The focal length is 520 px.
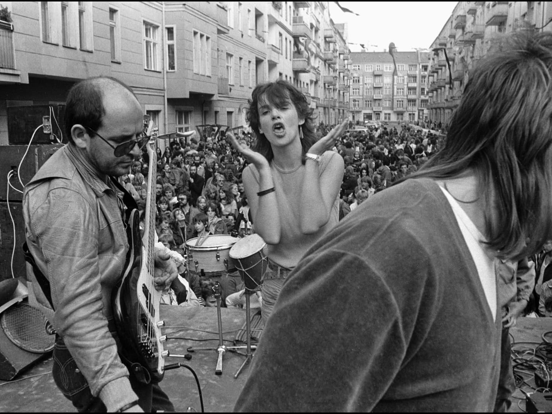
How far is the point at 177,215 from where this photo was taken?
8531mm

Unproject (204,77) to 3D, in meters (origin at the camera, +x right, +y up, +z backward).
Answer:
(-3.41, 6.14, -24.74)

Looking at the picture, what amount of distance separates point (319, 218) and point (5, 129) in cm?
1313

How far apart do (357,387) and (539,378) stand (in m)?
3.57

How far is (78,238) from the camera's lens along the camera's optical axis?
1.76m

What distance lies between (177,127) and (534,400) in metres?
21.8

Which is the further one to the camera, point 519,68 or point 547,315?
point 547,315

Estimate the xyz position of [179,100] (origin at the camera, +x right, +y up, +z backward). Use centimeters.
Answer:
(-444, 490, -2404)

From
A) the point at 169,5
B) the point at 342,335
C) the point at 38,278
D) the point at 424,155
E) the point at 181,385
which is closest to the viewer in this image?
the point at 342,335

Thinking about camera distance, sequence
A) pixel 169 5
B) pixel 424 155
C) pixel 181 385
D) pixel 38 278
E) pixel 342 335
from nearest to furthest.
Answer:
pixel 342 335
pixel 38 278
pixel 181 385
pixel 424 155
pixel 169 5

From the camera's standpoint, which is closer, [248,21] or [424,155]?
[424,155]

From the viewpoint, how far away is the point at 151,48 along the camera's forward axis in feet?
70.6

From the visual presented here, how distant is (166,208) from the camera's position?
920 centimetres

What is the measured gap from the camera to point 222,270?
6.25 m

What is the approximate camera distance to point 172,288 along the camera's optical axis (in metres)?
5.23

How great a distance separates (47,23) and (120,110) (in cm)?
1474

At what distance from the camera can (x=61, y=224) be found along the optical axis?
1.76 m

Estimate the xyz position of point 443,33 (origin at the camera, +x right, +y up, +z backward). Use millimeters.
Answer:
(22633, 23454, -69717)

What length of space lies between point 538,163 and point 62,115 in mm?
4829

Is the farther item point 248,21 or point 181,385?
point 248,21

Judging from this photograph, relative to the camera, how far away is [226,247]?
6.29 metres

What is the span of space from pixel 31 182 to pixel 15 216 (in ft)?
10.8

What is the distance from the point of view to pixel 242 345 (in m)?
4.43
